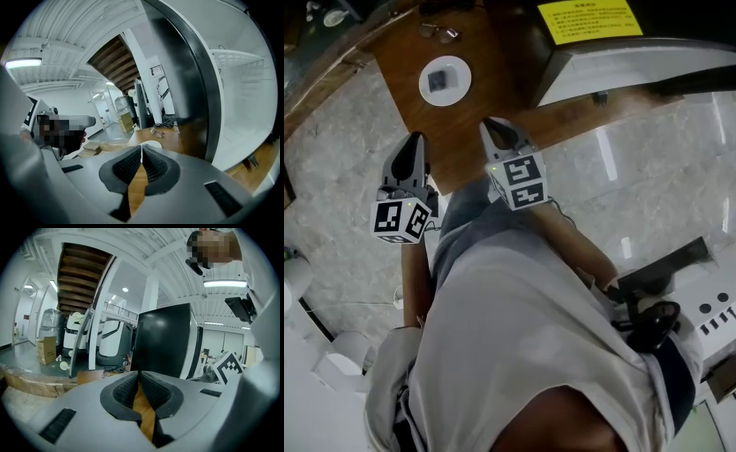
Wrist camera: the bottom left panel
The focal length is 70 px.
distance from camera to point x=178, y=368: 11 in.
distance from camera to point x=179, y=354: 11 in.
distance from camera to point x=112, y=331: 55 in.
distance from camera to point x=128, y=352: 65 in.
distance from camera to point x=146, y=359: 17 in.
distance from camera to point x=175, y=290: 85 in.
